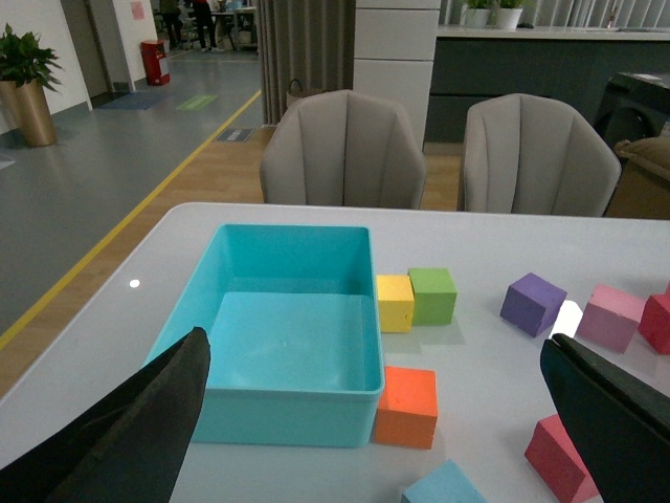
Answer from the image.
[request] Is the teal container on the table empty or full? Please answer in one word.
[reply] Empty
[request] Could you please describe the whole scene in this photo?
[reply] A white table holds a teal open-topped container with colourful cubes lying beside it, and dark gripper fingers reach in from both lower sides. Two padded chairs stand behind the table, with an indoor office-like space in the background.
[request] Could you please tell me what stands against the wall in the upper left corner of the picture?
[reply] It is a leafy green plant in a tall tan pot.
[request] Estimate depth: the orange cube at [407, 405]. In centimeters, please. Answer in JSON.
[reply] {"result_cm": 42}
